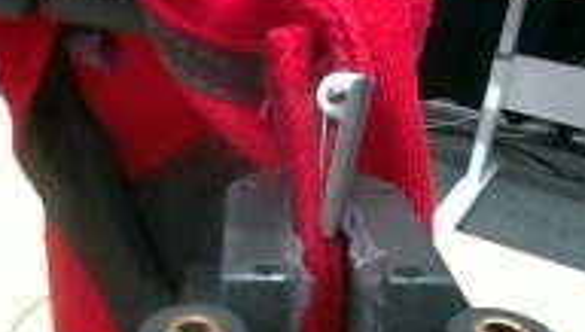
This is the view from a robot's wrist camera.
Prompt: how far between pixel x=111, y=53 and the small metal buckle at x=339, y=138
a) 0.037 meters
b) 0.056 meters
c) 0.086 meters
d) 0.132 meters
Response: c) 0.086 meters

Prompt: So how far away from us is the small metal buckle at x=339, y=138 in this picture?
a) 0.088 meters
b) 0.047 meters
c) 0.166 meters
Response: a) 0.088 meters

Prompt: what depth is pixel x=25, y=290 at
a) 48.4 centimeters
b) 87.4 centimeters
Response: a) 48.4 centimeters

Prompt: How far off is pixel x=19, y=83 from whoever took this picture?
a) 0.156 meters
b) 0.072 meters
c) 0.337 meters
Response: a) 0.156 meters

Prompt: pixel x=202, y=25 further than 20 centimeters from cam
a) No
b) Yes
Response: a) No

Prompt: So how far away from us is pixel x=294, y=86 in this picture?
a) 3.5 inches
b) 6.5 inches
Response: a) 3.5 inches

